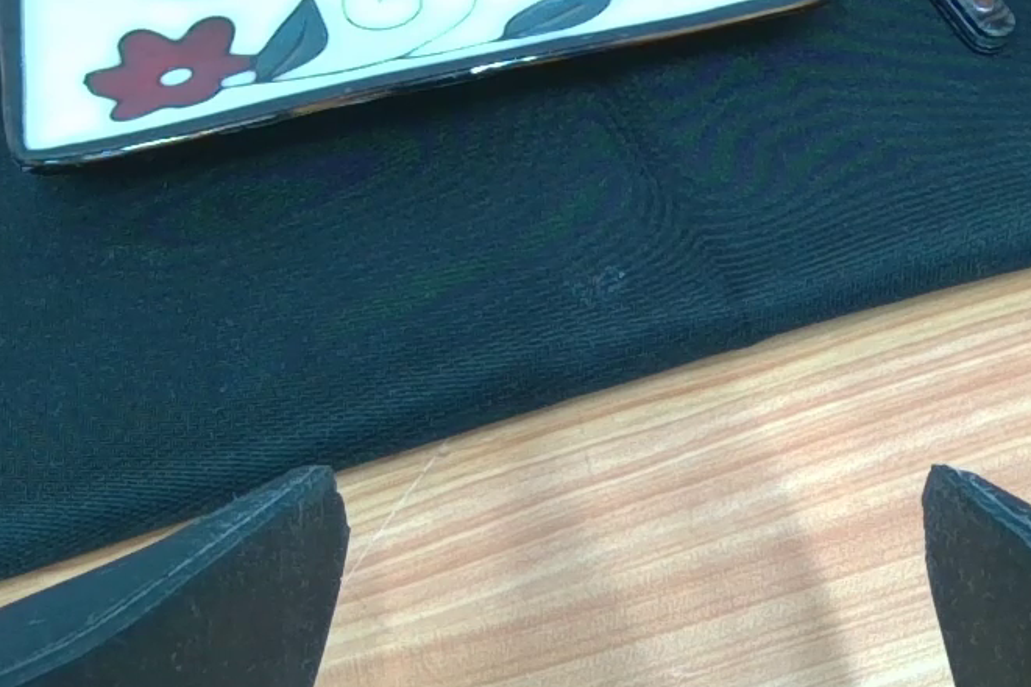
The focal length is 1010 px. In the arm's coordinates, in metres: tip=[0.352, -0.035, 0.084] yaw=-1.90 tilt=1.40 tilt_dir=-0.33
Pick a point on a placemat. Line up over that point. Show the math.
Placemat: at (312, 289)
Where the gripper would land: (637, 627)
Error right in the picture ≈ -0.076 m
Error up in the picture ≈ 0.076 m
Picture right, in the arm's axes = (cos(yaw), sin(yaw)) = (cos(-1.90), sin(-1.90)) = (-0.323, -0.946)
Picture up, in the arm's axes = (-sin(yaw), cos(yaw)) = (0.946, -0.323)
Move = error right * picture right + error up * picture up = -0.076 * (-0.323, -0.946) + 0.076 * (0.946, -0.323) = (0.096, 0.047) m
Target = tip + move = (0.352, -0.035) + (0.096, 0.047) = (0.448, 0.012) m
Length of the move = sqrt(0.096^2 + 0.047^2) = 0.107 m
Already lined up (within 0.02 m)? 0.107 >= 0.02, so no
